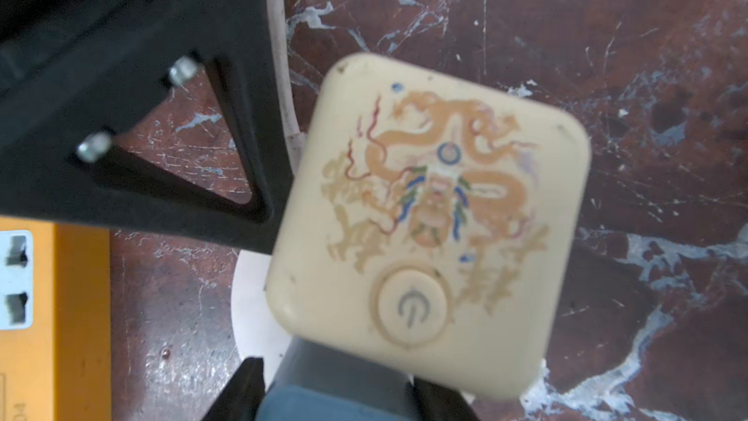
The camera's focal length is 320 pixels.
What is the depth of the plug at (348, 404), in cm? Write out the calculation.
Physical size ≈ 3.6 cm
Edges: (261, 404), (416, 404)
Size in pixels = 416 - 261 = 155 px
Distance = focal length * physical size / size in pixels = 320 * 3.6 / 155 = 7.4 cm
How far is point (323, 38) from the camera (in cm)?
15.7
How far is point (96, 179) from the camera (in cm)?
6.5
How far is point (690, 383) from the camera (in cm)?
15.1
